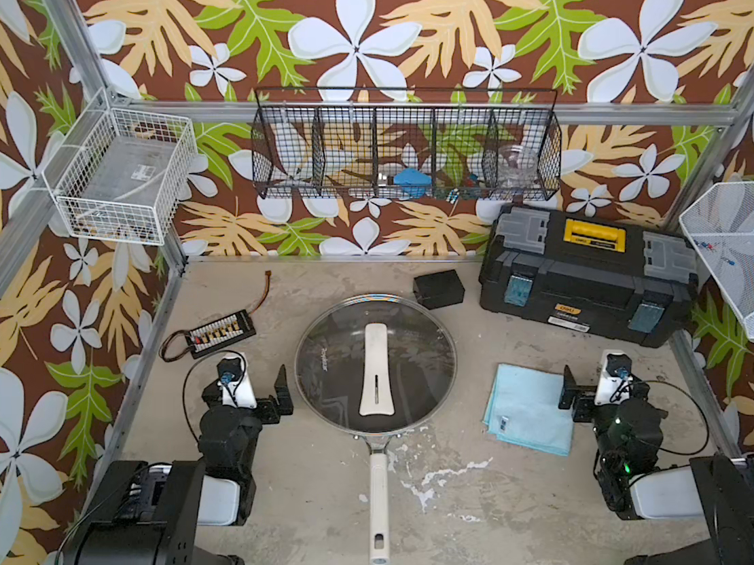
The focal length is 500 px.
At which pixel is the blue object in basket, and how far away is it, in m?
(414, 182), 0.964 m
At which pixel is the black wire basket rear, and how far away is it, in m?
(377, 142), 0.986 m
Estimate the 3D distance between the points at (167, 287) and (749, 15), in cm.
130.1
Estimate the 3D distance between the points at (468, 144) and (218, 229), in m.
0.63
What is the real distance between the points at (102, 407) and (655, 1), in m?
1.22
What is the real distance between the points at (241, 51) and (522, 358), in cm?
79.9
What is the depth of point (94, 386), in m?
0.92
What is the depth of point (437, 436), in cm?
94.2
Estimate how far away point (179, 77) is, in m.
0.92
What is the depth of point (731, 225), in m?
1.00
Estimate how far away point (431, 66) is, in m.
0.90
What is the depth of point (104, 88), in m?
0.90
